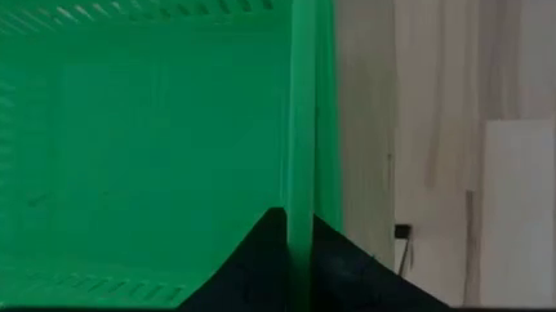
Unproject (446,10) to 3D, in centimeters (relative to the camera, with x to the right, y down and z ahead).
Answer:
(11.7, -10.1, 29.6)

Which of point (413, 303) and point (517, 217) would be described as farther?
point (517, 217)

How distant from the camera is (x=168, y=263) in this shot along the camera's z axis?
198 mm

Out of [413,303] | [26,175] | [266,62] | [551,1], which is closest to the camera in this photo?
[413,303]

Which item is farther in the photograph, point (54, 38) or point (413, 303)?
point (54, 38)

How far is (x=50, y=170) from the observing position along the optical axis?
21.6 centimetres

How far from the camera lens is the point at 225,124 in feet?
0.65

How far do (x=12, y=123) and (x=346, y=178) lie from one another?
0.734 feet

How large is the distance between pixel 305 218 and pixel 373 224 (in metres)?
0.24

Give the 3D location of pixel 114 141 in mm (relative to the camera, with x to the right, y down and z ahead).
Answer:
(-84, -8, 209)

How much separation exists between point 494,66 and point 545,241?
12.1 cm

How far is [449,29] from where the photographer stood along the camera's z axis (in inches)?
11.62

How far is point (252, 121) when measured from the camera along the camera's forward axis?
7.65 inches

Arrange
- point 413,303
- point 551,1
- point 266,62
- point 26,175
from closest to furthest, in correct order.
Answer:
1. point 413,303
2. point 266,62
3. point 26,175
4. point 551,1

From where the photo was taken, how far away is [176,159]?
201 mm

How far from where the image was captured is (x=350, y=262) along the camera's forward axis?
75mm

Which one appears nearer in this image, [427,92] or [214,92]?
[214,92]

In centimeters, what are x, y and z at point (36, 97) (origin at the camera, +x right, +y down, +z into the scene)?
(-13.2, -3.2, 22.1)

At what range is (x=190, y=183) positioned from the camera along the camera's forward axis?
0.20 m

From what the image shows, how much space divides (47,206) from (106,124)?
5.6 centimetres

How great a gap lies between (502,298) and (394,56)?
0.18m

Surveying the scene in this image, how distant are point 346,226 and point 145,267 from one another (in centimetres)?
16.8

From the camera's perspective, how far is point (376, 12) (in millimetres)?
310
